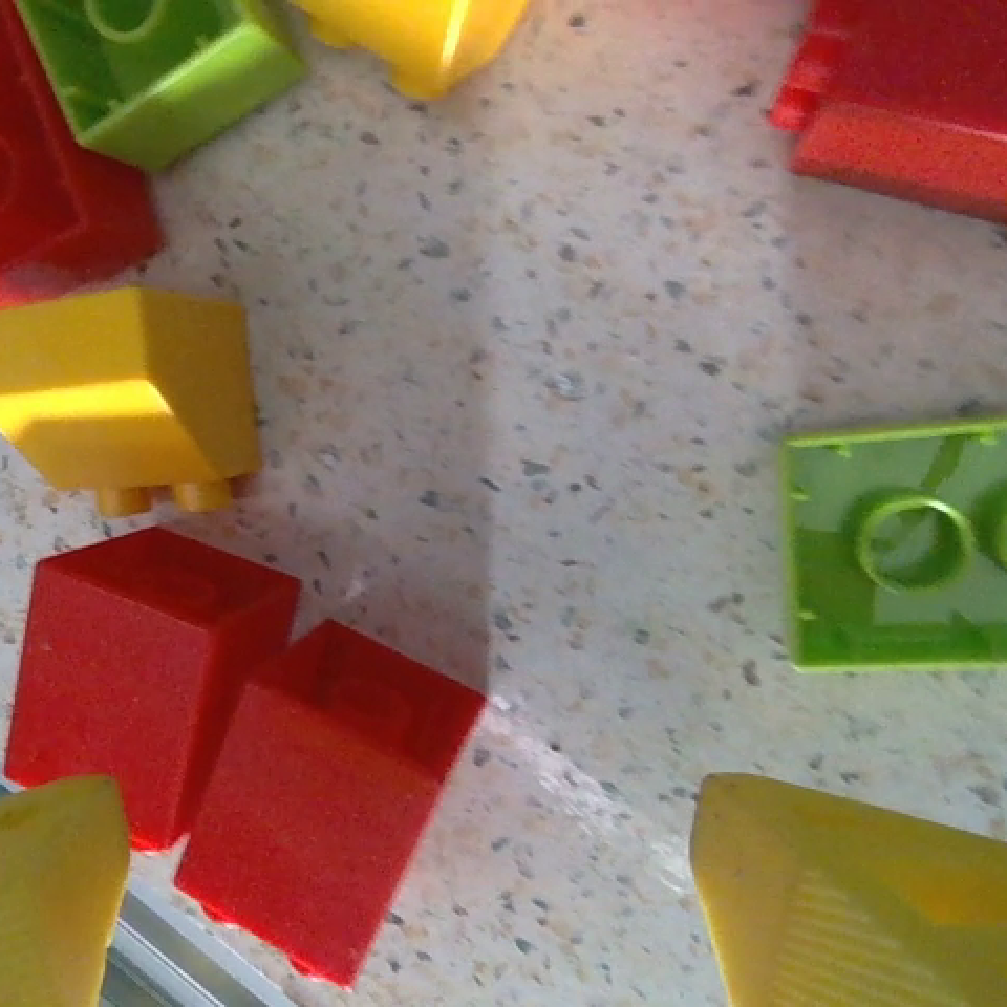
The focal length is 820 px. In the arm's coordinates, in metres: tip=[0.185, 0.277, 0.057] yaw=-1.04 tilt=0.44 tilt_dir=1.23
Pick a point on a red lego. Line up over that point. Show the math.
Red lego: pixel (343, 743)
Going straight down, the gripper lands at: (459, 730)
Gap right in the image ~ -0.014 m
Gap up in the image ~ 0.000 m
Image right, in the arm's axes = (cos(yaw), sin(yaw)) = (cos(-1.04), sin(-1.04)) = (0.506, -0.862)
Image up, in the arm's axes = (-sin(yaw), cos(yaw)) = (0.862, 0.506)
Move = gap right * image right + gap up * image up = -0.014 * (0.506, -0.862) + 0.000 * (0.862, 0.506) = (-0.007, 0.012) m
New position = tip + move = (0.185, 0.277) + (-0.007, 0.012) = (0.178, 0.289) m
Distance to move = sqrt((-0.007)**2 + 0.012**2) = 0.014 m
Already lined up (within 0.02 m)? 0.014 < 0.02, so yes
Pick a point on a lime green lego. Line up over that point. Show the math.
Lime green lego: pixel (922, 529)
Going straight down, the gripper lands at: (459, 730)
Gap right in the image ~ 0.059 m
Gap up in the image ~ 0.030 m
Image right, in the arm's axes = (cos(yaw), sin(yaw)) = (cos(-1.04), sin(-1.04)) = (0.506, -0.862)
Image up, in the arm's axes = (-sin(yaw), cos(yaw)) = (0.862, 0.506)
Move = gap right * image right + gap up * image up = 0.059 * (0.506, -0.862) + 0.030 * (0.862, 0.506) = (0.056, -0.036) m
New position = tip + move = (0.185, 0.277) + (0.056, -0.036) = (0.241, 0.241) m
Distance to move = sqrt(0.056**2 + (-0.036)**2) = 0.067 m
Already lined up (within 0.02 m)? 0.067 >= 0.02, so no
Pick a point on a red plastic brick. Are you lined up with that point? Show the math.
Red plastic brick: pixel (22, 215)
Going straight down, the gripper lands at: (459, 730)
Gap right in the image ~ -0.068 m
Gap up in the image ~ 0.076 m
Image right, in the arm's axes = (cos(yaw), sin(yaw)) = (cos(-1.04), sin(-1.04)) = (0.506, -0.862)
Image up, in the arm's axes = (-sin(yaw), cos(yaw)) = (0.862, 0.506)
Move = gap right * image right + gap up * image up = -0.068 * (0.506, -0.862) + 0.076 * (0.862, 0.506) = (0.031, 0.097) m
New position = tip + move = (0.185, 0.277) + (0.031, 0.097) = (0.216, 0.374) m
Distance to move = sqrt(0.031**2 + 0.097**2) = 0.102 m
Lined up (within 0.02 m)? 0.102 >= 0.02, so no
